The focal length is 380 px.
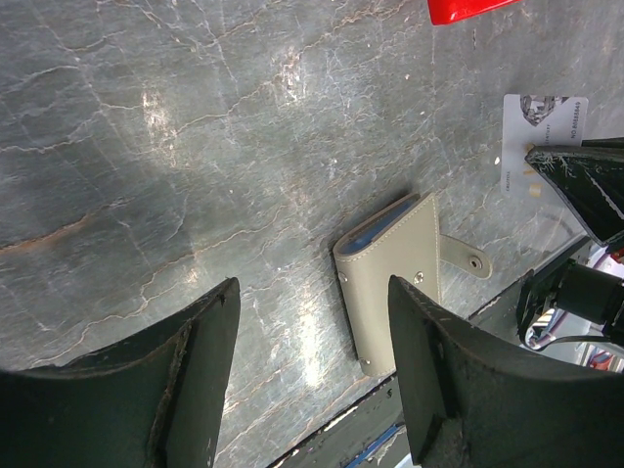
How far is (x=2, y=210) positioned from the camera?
4.52 inches

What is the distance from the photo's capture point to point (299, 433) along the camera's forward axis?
24.9cm

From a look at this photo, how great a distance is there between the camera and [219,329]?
0.12m

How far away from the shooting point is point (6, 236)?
0.386 feet

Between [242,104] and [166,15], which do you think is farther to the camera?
[242,104]

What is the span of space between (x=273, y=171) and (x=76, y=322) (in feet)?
0.32

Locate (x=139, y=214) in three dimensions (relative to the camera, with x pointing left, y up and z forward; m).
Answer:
(0.063, 0.007, 0.141)

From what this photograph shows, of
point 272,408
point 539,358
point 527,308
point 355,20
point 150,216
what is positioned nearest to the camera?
point 539,358

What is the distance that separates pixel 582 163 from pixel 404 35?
6.07 inches

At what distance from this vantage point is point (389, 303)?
144 mm

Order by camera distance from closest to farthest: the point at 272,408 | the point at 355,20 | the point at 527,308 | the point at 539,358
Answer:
the point at 539,358 → the point at 355,20 → the point at 272,408 → the point at 527,308

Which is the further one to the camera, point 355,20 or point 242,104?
point 355,20

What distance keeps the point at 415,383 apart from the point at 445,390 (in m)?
0.03

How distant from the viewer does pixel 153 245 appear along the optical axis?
14.7cm

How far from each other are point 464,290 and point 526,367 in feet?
0.97

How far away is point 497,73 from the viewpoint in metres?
0.26

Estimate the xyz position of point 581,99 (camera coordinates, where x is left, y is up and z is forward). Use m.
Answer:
(-0.178, 0.089, 0.247)

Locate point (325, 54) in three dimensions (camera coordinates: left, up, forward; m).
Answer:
(-0.006, 0.079, 0.169)

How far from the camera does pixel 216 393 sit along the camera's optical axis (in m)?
0.11

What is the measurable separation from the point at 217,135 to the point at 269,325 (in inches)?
3.96

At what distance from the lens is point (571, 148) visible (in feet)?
0.85

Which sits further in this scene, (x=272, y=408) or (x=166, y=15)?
(x=272, y=408)

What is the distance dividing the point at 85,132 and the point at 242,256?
79 mm
